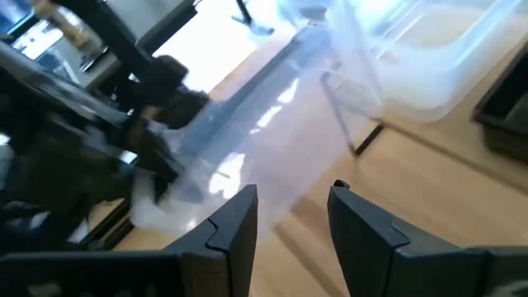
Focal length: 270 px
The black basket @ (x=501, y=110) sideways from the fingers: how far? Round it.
20 cm right.
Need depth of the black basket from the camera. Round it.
24 cm.
